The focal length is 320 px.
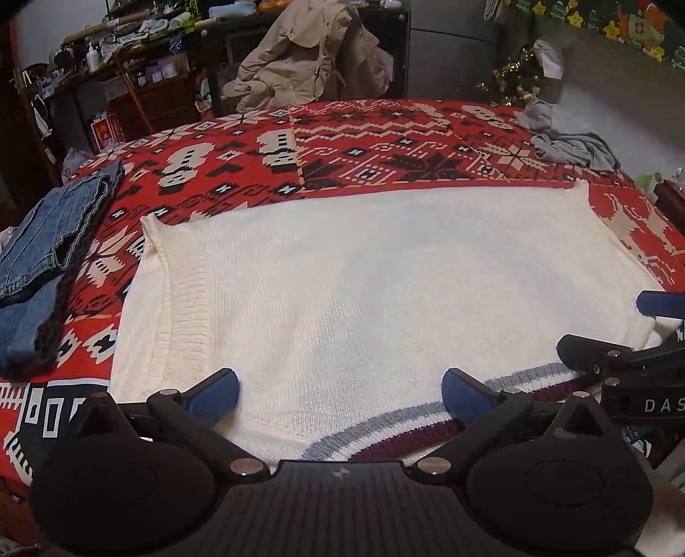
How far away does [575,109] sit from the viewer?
2.953 feet

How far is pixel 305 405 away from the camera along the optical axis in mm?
143

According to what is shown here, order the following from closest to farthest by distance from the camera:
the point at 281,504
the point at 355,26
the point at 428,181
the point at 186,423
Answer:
the point at 281,504 < the point at 186,423 < the point at 428,181 < the point at 355,26

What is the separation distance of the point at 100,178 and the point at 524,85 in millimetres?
1595

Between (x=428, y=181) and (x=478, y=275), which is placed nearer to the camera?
(x=478, y=275)

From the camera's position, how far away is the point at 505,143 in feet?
1.24

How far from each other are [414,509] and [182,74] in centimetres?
187.1

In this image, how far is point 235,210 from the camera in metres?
0.24

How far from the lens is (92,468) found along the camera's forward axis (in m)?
0.04

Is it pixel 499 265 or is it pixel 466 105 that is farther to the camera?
pixel 466 105

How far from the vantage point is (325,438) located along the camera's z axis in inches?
5.14

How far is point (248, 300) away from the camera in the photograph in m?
0.18

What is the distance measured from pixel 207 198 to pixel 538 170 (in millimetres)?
394

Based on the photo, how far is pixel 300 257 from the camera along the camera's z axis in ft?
0.67

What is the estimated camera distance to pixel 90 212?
0.808 feet

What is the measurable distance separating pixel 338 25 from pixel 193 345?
0.98m

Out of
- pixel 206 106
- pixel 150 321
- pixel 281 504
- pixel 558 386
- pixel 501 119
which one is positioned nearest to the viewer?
pixel 281 504

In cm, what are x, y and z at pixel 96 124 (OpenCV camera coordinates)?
(-149.4, -106.5, 128.4)

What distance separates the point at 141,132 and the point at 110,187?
1.54m

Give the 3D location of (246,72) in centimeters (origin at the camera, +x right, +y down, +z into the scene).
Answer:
(-34.3, -81.9, 89.9)

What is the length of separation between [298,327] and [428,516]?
0.440 ft

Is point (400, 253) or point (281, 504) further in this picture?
point (400, 253)

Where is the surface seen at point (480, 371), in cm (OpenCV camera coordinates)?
(7.3, 3.8, 15.2)
